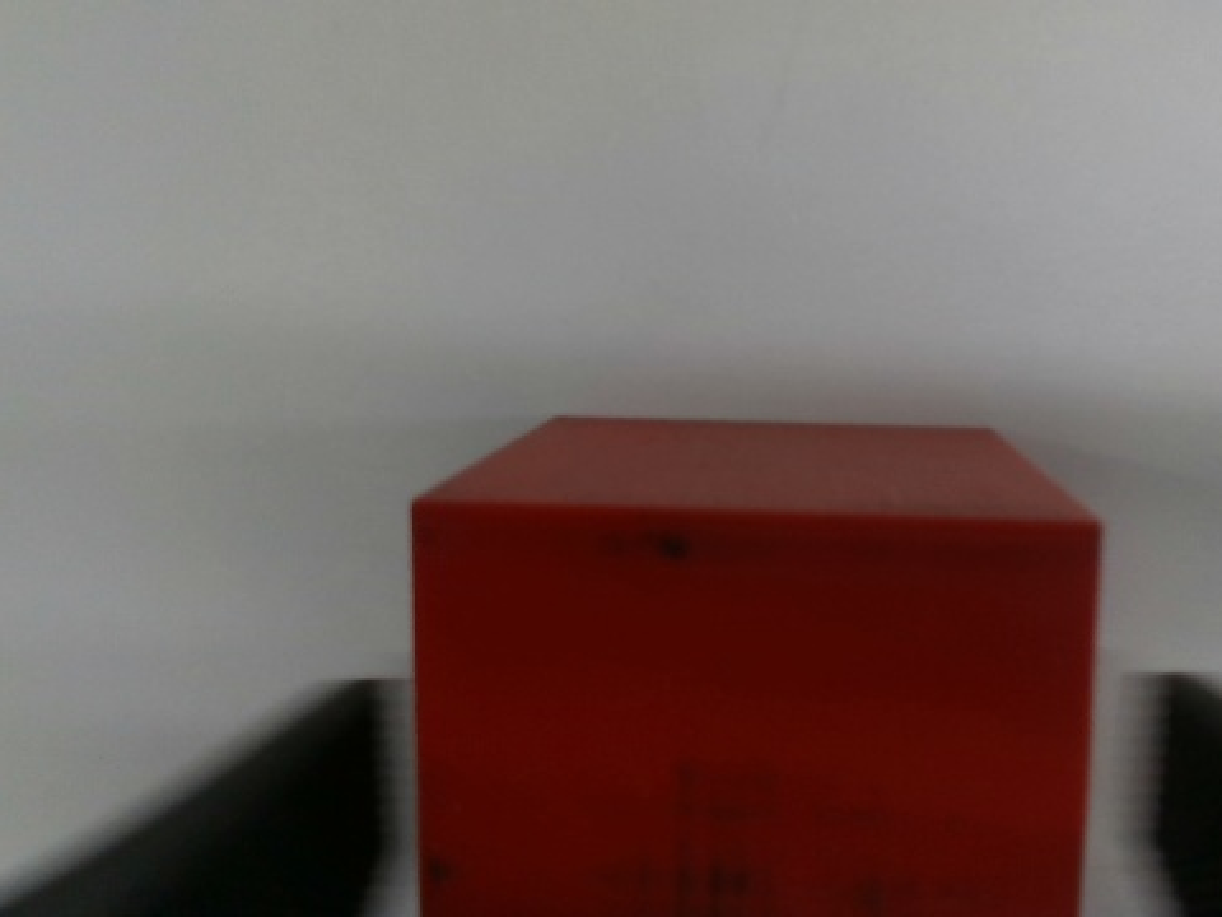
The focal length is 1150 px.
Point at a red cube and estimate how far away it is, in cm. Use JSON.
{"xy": [757, 612], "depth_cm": 8.7}
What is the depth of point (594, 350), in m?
0.123
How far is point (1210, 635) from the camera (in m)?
0.126
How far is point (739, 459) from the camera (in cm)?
10.5
